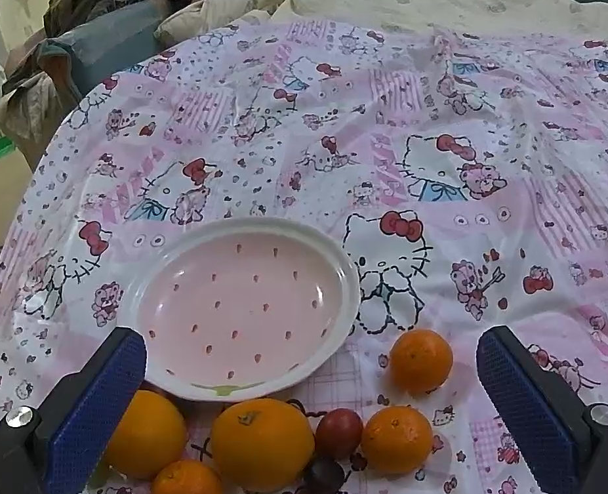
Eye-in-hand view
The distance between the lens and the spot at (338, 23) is 80.1 cm.
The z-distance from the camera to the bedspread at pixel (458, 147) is 45.0 cm.
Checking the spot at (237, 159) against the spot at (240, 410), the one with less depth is the spot at (240, 410).
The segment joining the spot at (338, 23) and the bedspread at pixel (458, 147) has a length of 52.7 cm.
